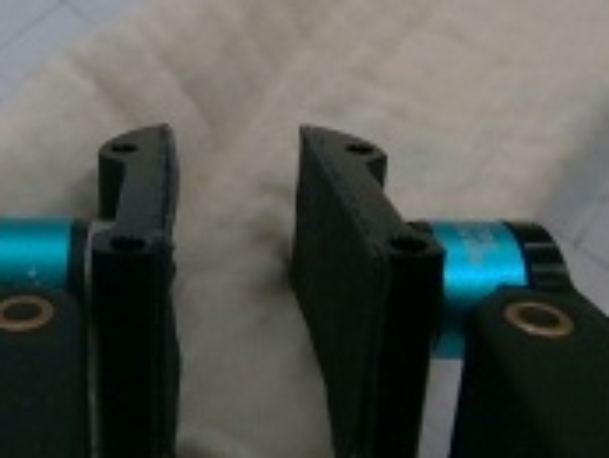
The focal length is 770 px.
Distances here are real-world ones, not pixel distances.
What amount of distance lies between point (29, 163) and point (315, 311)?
4.1 centimetres

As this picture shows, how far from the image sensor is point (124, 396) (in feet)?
0.24

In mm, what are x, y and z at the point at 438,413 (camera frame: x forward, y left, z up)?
(98, -15, -22)

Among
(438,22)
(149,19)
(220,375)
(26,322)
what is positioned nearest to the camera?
(26,322)

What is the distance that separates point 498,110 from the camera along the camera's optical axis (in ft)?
0.41

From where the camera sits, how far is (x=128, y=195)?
0.08 meters

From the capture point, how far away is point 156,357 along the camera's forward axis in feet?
0.24

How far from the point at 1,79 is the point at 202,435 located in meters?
0.07

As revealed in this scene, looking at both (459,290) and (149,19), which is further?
(149,19)

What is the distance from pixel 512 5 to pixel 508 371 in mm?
95

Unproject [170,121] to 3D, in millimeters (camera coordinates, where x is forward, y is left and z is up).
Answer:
(107, 19, 15)

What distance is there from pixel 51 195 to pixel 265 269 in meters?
0.03

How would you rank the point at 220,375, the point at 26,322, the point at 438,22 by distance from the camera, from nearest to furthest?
the point at 26,322 → the point at 220,375 → the point at 438,22

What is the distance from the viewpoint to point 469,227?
0.285 feet

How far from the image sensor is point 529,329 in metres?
0.07

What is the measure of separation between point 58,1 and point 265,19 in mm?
41

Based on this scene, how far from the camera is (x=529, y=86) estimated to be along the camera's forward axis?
0.13 metres

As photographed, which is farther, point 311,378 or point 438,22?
point 438,22

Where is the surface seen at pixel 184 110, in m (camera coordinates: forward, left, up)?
(0.109, 0.018, 0.017)

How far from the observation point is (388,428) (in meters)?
0.08

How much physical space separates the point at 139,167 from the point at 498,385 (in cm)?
4.2

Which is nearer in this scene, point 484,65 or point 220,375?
point 220,375

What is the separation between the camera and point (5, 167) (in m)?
0.09
